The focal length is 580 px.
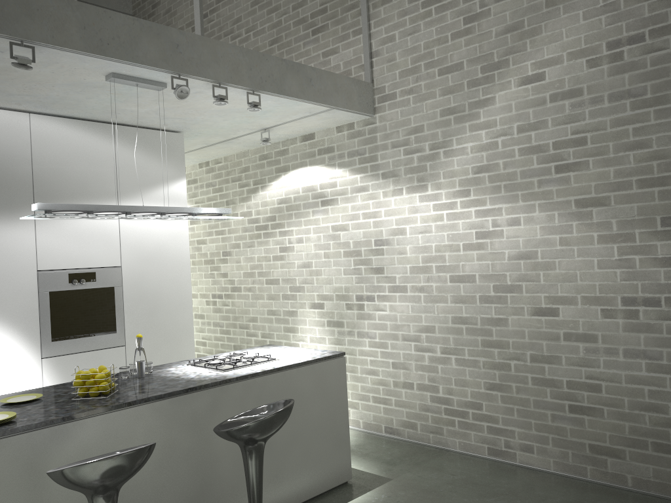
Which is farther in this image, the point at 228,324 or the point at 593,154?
the point at 228,324

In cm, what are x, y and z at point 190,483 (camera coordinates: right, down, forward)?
(-85, 136, 339)

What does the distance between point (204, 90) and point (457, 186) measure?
216 cm

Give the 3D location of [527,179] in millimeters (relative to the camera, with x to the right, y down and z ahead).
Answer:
(1456, -545, 4414)

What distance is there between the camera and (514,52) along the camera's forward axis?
445cm

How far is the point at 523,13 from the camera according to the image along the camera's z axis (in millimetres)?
4390

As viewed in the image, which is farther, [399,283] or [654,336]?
[399,283]

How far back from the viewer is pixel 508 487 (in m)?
4.12

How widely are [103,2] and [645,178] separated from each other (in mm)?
7493

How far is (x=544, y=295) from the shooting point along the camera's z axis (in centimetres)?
435

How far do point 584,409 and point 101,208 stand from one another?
3.61 metres

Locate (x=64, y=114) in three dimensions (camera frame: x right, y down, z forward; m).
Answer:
(-2.25, -1.13, 4.82)

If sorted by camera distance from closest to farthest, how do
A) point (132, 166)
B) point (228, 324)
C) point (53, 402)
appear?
point (53, 402)
point (132, 166)
point (228, 324)

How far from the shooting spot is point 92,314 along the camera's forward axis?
492 centimetres

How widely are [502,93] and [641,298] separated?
1.83 meters

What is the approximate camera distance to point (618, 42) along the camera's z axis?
12.9 ft

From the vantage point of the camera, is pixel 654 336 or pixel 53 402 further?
pixel 654 336

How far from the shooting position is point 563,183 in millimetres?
4222

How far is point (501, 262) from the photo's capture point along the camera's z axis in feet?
15.0

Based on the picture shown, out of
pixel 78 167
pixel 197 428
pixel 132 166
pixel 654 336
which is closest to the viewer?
pixel 197 428

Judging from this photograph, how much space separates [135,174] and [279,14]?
2444mm

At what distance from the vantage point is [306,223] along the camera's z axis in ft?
20.0

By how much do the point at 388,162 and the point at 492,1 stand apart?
5.12 ft
